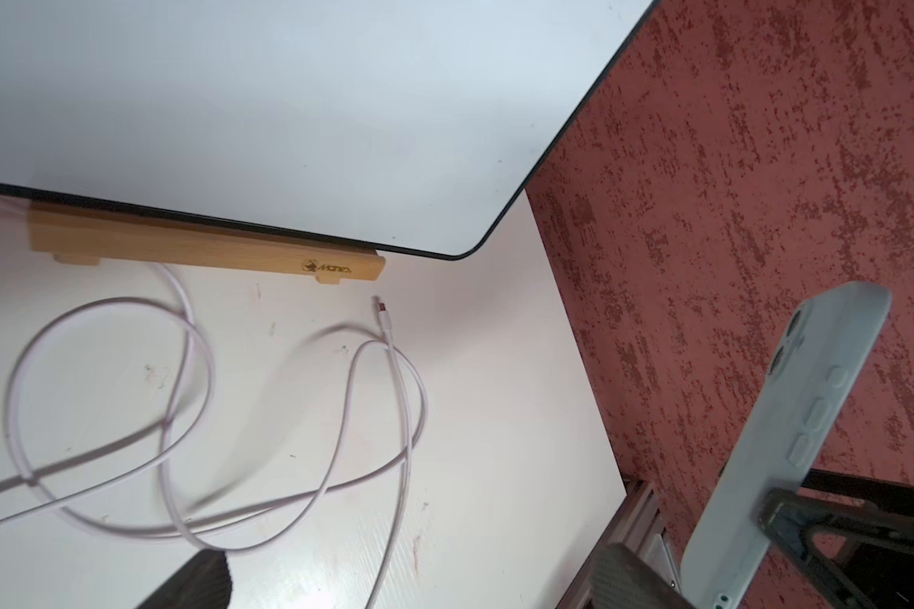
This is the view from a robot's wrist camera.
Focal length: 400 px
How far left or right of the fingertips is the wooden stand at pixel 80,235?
It comes to 15.5 cm left.

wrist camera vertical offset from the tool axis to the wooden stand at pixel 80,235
That's 4.4 cm up, gripper frame.

